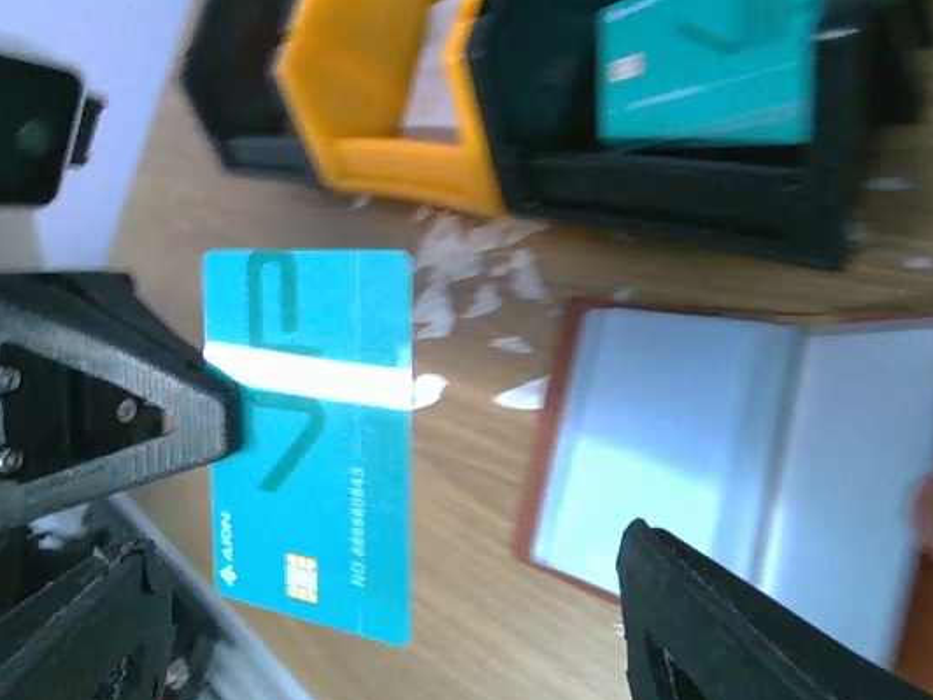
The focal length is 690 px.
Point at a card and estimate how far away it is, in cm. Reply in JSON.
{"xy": [309, 327], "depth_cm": 14.8}
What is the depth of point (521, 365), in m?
0.284
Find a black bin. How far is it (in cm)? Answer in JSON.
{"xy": [232, 93], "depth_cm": 42.9}
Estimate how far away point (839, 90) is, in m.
0.157
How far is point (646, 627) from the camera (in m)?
0.091
